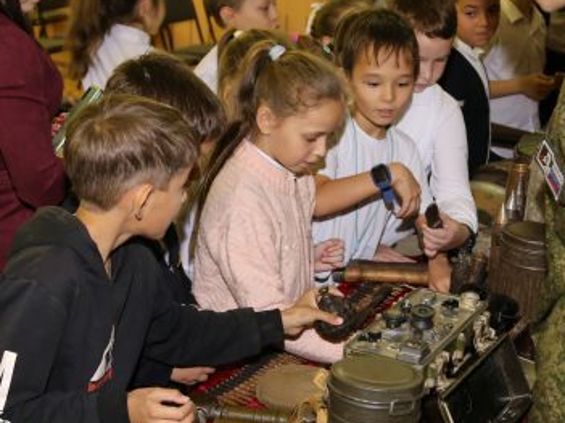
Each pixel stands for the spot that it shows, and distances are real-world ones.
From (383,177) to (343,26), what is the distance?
0.55 meters

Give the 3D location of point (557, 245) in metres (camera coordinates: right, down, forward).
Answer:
(0.45, 0.06, 1.60)

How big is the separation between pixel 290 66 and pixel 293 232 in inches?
15.7

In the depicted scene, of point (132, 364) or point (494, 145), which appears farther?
point (494, 145)

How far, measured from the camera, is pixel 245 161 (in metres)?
2.31

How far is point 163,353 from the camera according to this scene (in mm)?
1953

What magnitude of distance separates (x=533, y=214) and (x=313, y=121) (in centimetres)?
60

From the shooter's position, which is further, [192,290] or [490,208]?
[490,208]

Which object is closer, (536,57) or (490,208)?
(490,208)

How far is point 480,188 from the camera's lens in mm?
3253

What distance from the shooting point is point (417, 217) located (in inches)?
107

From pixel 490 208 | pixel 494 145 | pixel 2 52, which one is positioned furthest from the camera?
pixel 494 145

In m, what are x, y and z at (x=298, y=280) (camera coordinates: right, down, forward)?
(0.04, 0.17, 2.37)

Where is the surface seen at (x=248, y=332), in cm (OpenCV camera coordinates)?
(-7, 25, 199)

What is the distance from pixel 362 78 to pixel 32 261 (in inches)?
54.0

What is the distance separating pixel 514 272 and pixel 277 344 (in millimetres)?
523

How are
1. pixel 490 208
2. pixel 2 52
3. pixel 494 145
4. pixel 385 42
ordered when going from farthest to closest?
pixel 494 145
pixel 490 208
pixel 385 42
pixel 2 52

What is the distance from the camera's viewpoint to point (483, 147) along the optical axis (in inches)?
142

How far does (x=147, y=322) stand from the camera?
1852 mm

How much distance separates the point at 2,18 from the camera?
88.0 inches

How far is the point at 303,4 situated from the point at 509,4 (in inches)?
162

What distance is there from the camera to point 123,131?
1716 millimetres

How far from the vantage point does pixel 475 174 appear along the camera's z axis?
342cm
